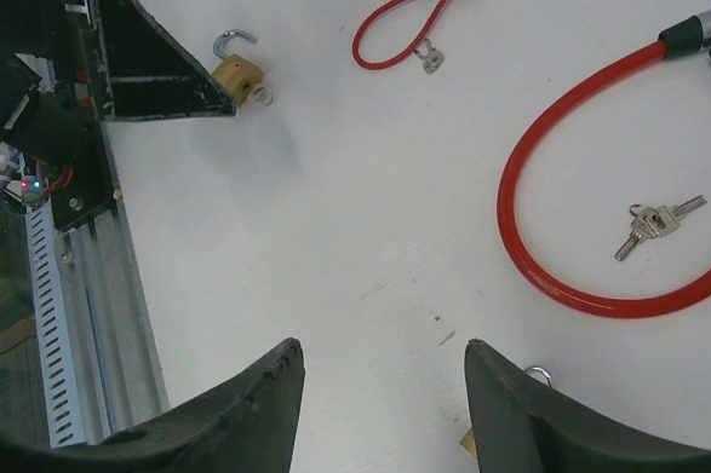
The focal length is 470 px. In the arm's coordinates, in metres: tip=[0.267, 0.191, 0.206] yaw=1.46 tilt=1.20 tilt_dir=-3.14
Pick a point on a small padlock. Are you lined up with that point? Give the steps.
Small padlock: pixel (235, 73)
Spot straight below the gripper: (466, 399)
Offset right in the picture ≈ -0.203 m
Offset up in the picture ≈ 0.309 m
Picture right, in the arm's axes = (cos(yaw), sin(yaw)) = (cos(1.46), sin(1.46)) = (0.111, 0.994)
Picture up, in the arm's axes = (-sin(yaw), cos(yaw)) = (-0.994, 0.111)
Move = offset right × picture right + offset up × picture up = -0.203 × (0.111, 0.994) + 0.309 × (-0.994, 0.111) = (-0.330, -0.167) m
Goal = tip + move = (0.267, 0.191) + (-0.330, -0.167) = (-0.063, 0.024) m
Distance to move = √((-0.330)² + (-0.167)²) = 0.370 m
Lined up (within 0.02 m)? 0.370 ≥ 0.02, so no
